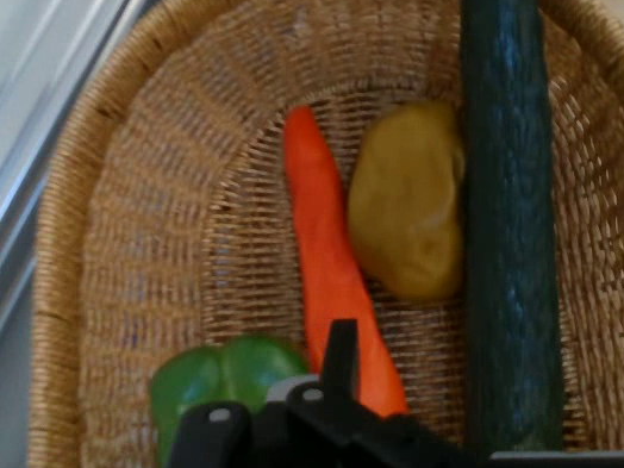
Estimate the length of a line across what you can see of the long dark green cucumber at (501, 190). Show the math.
Real size ~ 3.4 cm
Edge pixels: (466, 191), (551, 190)
Size in pixels = sqrt((551 - 466)**2 + (191 - 190)**2) = 85 px
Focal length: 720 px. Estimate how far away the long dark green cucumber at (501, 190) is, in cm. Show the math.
Depth = focal length * real size / size in pixels = 720 * 3.4 / 85 = 28.8 cm
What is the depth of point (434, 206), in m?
0.30
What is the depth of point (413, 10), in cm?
36.0
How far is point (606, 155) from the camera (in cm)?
31.8
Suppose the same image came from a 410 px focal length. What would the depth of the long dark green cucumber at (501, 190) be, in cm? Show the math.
Depth = focal length * real size / size in pixels = 410 * 3.4 / 85 = 16.4 cm
